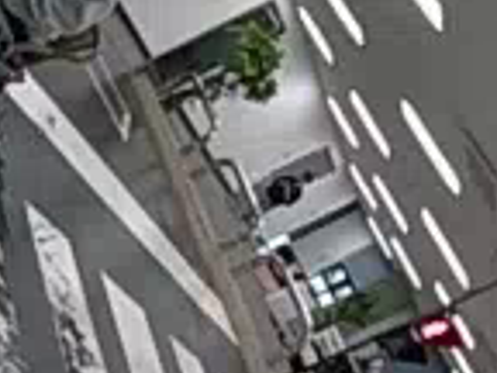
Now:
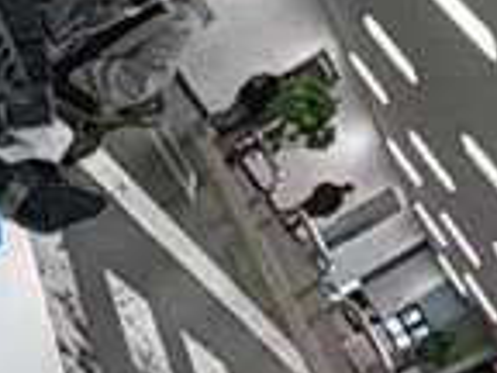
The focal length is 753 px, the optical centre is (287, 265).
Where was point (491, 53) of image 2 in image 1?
[436, 22]
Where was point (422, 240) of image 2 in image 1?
[354, 200]
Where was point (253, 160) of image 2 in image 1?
[191, 106]
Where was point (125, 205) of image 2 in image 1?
[53, 139]
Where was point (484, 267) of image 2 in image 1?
[411, 233]
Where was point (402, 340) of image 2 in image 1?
[324, 298]
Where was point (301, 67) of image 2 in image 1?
[248, 15]
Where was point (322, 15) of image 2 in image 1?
out of view
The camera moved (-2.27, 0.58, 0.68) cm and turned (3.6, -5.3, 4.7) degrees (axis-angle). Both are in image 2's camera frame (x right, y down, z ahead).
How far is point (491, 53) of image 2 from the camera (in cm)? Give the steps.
Match in image 1: (436, 22)
Lens distortion: small
With the camera's turn undone = (436, 22) rotated by (-3.6, 5.3, -4.7) degrees = (488, 54)
Parallax in x = 488 - 491 = -3 px, too small to triangulate
Estimated depth: about 541.2 cm
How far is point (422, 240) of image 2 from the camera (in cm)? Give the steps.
Match in image 1: (354, 200)
Lens distortion: small
With the camera's turn undone = (354, 200) rotated by (-3.6, 5.3, -4.7) degrees = (421, 239)
Parallax in x = 421 - 422 = -1 px, too small to triangulate
Estimated depth: about 769.8 cm
